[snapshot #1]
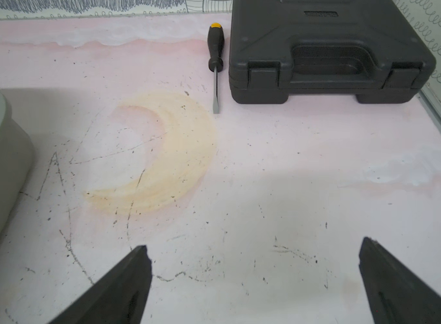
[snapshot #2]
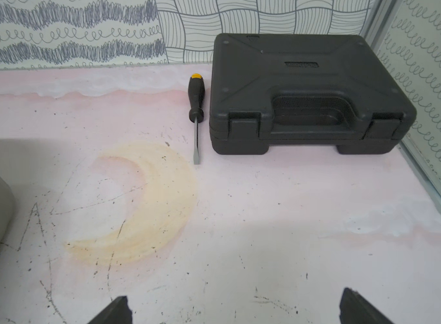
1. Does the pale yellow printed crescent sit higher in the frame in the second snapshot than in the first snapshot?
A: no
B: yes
A
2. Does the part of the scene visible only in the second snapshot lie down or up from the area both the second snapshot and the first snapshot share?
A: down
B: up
B
